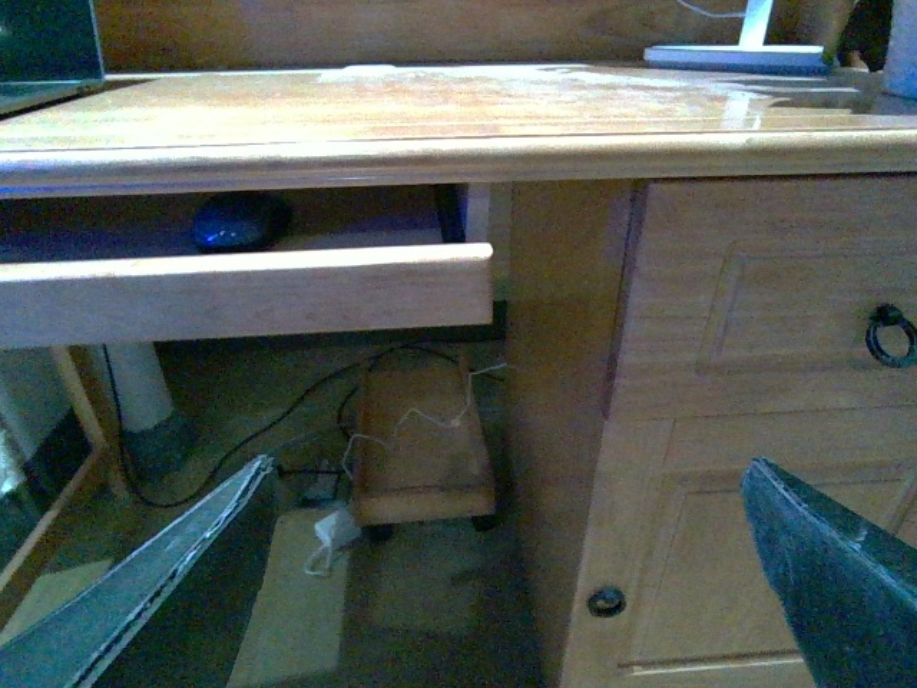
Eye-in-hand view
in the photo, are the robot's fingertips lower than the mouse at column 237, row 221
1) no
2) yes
2
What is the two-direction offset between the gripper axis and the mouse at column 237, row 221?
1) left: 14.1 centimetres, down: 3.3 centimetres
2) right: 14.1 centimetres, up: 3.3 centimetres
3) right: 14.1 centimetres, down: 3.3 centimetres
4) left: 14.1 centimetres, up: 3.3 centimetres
1
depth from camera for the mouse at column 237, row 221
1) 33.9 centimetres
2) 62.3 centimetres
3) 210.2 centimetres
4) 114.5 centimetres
1
